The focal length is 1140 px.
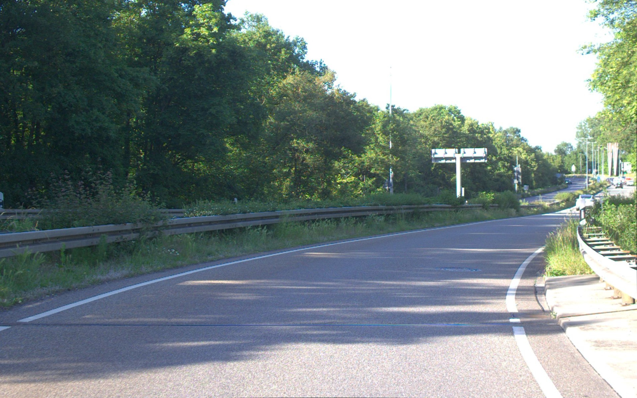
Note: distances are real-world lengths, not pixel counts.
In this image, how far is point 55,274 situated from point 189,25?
35.8 metres

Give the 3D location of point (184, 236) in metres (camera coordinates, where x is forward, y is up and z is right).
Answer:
(20.58, -0.75, -2.38)

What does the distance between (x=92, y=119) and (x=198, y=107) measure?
1187cm

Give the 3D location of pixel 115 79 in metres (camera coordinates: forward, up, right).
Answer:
(39.99, 4.04, -7.05)

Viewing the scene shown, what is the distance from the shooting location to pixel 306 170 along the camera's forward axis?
72.0 m

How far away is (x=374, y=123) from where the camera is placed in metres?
73.7

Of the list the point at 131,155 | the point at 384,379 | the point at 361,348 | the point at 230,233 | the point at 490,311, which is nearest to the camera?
the point at 384,379

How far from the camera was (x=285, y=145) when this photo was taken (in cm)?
6284

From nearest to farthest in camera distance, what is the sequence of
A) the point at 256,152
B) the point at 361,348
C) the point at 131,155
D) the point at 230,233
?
1. the point at 361,348
2. the point at 230,233
3. the point at 131,155
4. the point at 256,152

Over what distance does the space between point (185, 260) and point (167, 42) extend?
31450 mm

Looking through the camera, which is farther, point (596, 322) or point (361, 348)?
point (596, 322)

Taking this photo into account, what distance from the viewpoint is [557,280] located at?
18.9 metres

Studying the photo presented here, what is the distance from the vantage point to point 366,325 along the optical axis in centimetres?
1259

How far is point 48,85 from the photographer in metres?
37.4

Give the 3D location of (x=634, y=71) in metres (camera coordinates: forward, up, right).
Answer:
(32.05, 3.46, 8.96)

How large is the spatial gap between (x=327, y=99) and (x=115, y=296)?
56.5 m

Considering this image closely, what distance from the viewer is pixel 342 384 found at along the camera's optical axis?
28.7 feet

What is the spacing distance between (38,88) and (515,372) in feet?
97.3

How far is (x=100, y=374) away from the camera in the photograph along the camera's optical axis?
8.76 metres

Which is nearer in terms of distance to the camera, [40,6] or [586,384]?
[586,384]

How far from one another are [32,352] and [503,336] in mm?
4896

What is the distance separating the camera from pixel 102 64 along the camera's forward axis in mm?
40480

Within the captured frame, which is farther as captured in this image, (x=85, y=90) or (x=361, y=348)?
(x=85, y=90)
